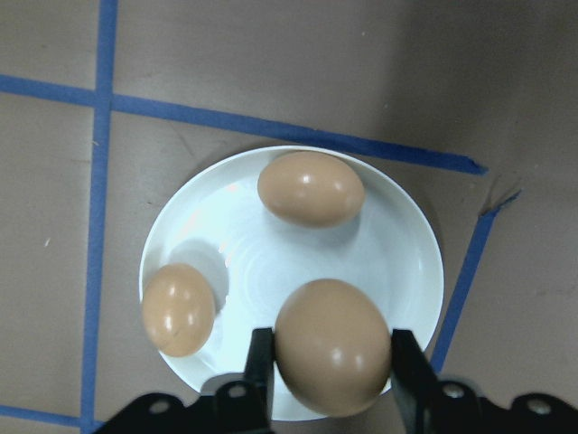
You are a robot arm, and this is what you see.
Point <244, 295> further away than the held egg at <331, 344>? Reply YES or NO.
YES
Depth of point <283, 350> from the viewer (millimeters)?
Looks like 138 mm.
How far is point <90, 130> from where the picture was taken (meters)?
Looks like 0.249 m.
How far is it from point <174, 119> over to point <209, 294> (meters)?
Best guess: 0.106 m.
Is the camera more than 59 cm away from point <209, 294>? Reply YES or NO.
NO
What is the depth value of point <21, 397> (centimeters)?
It's 30.4 cm away.
